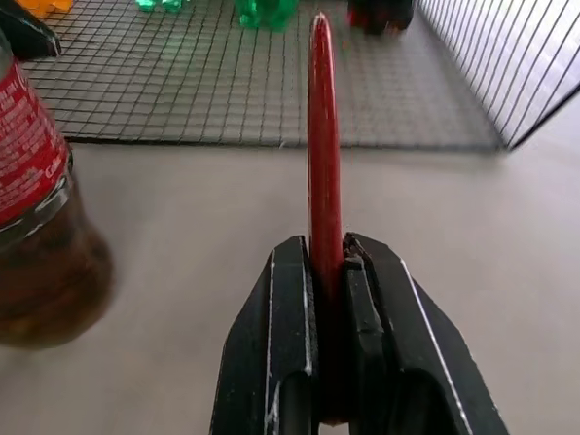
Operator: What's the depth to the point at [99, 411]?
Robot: Roughly 13.9 centimeters.
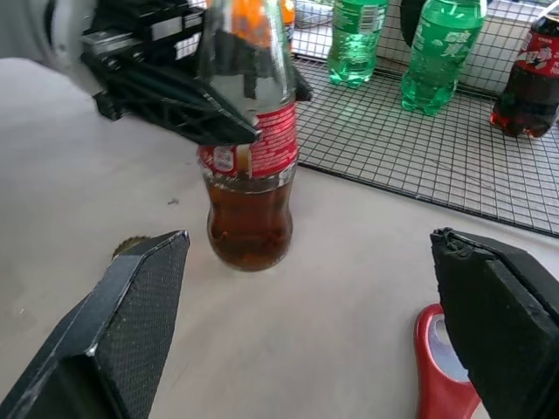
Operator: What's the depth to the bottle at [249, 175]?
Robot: Roughly 17.2 centimeters.
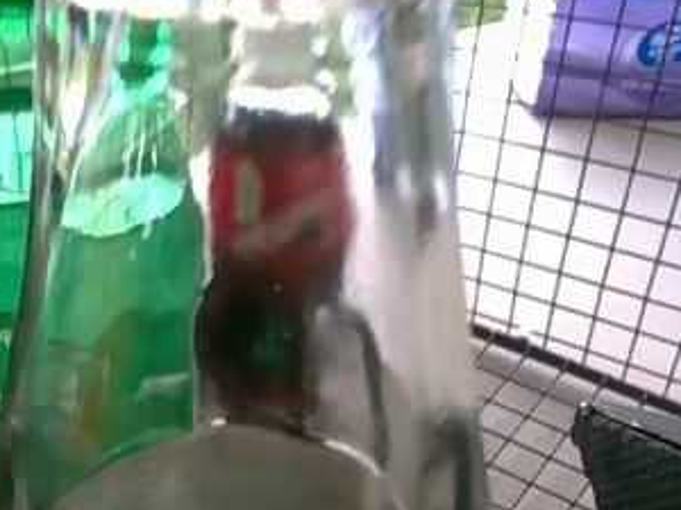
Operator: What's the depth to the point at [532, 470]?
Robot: Roughly 26.1 centimeters.
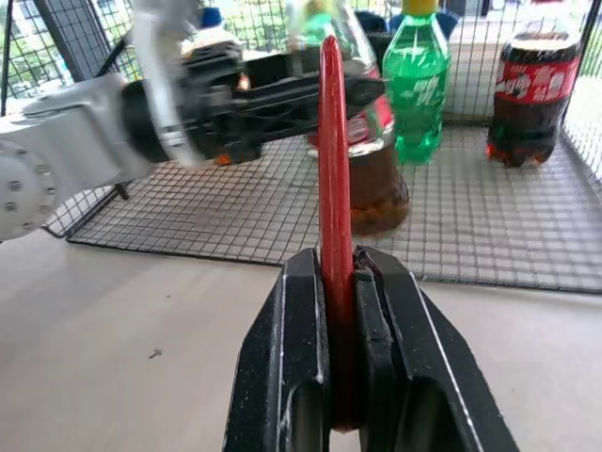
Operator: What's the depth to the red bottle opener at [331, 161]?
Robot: Roughly 8.3 centimeters.
